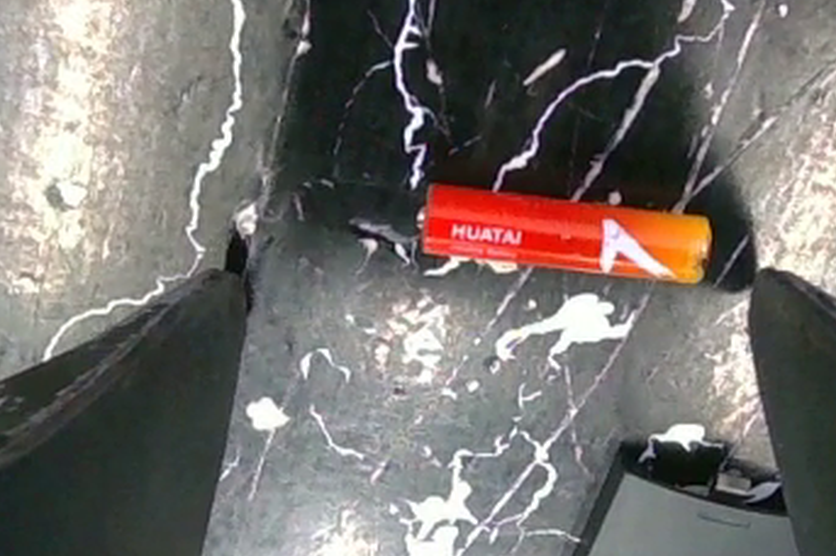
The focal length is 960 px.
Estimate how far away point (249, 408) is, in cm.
16.1
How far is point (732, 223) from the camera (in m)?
0.152
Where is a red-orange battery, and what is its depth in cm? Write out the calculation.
Location: (471, 223)
Opposite edges: (425, 219), (708, 253)
Apparent size = √((708 - 425)² + (253 - 219)²) = 285 px
True size ≈ 4.4 cm
Depth = focal length × true size / apparent size = 960 × 4.4 / 285 = 14.8 cm
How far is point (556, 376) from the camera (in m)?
0.161
